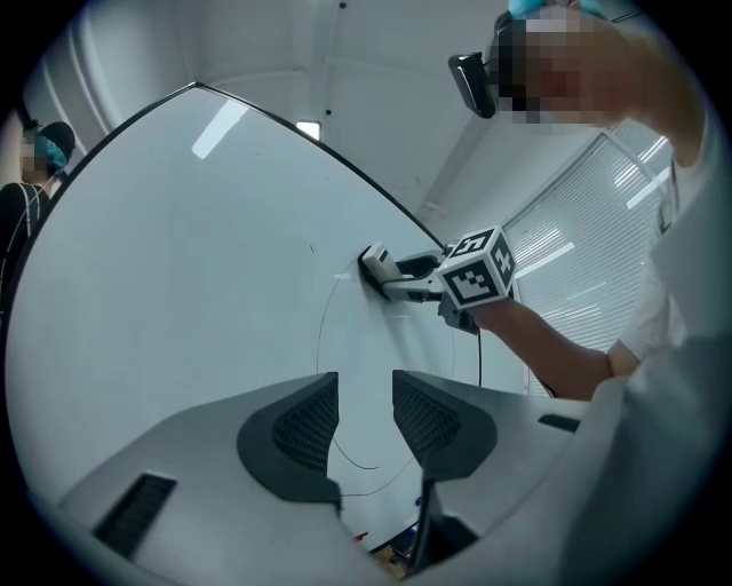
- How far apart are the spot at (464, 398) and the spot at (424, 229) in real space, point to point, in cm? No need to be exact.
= 55
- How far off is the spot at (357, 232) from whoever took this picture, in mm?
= 321
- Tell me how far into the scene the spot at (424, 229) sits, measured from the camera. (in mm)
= 530
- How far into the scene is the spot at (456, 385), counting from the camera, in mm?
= 69
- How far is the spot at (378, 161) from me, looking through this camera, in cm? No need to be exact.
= 175
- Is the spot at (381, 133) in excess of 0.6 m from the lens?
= yes
